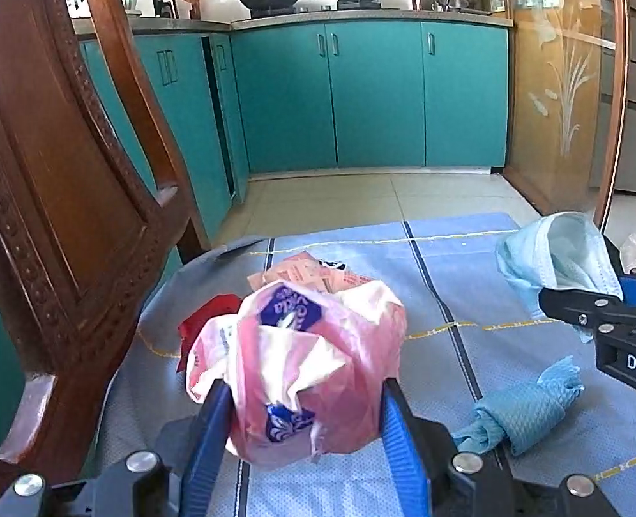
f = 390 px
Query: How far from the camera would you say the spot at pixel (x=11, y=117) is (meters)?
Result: About 0.176 m from the camera.
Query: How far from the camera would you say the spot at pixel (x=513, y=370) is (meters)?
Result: About 0.268 m from the camera.
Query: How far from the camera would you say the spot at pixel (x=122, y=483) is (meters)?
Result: About 0.061 m from the camera.
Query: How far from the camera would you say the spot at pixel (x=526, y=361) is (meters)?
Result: About 0.273 m from the camera.
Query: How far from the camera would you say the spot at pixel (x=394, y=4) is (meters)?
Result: About 1.792 m from the camera.
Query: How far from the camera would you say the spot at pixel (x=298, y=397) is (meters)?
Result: About 0.106 m from the camera.
